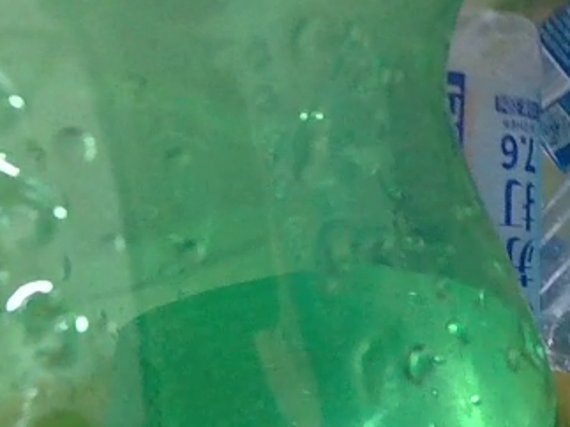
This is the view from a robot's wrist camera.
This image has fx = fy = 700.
Measured from the camera, pixel (x=565, y=147) is 20.9 centimeters away.
Along the camera's viewing axis, pixel (x=523, y=150) is 17.7 centimeters out.
Pixel (x=496, y=64) sits 17.6 centimeters from the camera.
Seen from the camera, pixel (x=551, y=272) lies at a depth of 18.6 centimeters.
